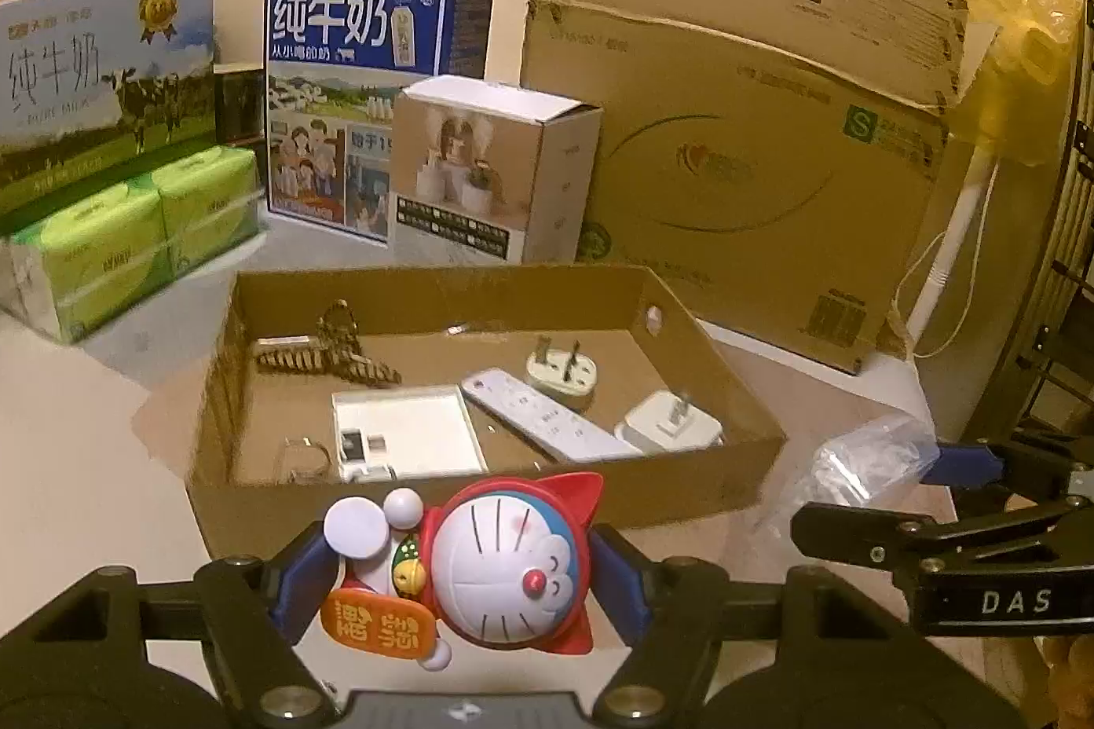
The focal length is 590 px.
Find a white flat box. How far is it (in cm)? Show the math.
Position in the image: (409, 432)
Opposite edges: (334, 439), (474, 427)
Apparent size = sqrt((474 - 334)**2 + (439 - 427)**2) = 141 px
True size ~ 9.1 cm
Distance = focal length * true size / apparent size = 590 * 9.1 / 141 = 38.1 cm
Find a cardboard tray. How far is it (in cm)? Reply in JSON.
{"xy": [652, 494], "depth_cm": 31.5}
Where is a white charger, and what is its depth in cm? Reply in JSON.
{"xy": [672, 424], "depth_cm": 36.6}
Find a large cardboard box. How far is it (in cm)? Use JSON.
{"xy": [755, 153], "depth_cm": 43.6}
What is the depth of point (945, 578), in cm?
11.0
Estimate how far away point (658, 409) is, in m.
0.382
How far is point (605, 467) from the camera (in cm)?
28.8
